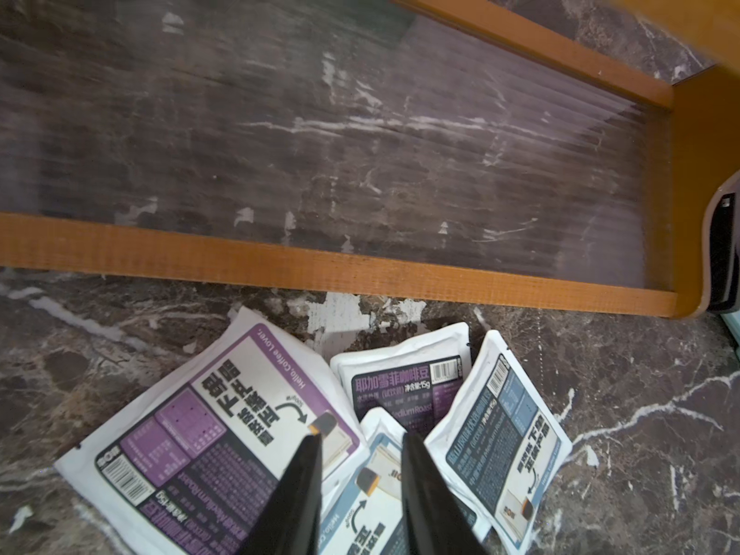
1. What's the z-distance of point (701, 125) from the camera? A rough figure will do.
26 cm
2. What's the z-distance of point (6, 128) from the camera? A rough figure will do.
13 cm
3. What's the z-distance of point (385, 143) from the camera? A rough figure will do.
20 cm
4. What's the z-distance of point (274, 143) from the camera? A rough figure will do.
18 cm
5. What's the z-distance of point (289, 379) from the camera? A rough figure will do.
15 cm
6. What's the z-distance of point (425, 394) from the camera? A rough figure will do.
20 cm
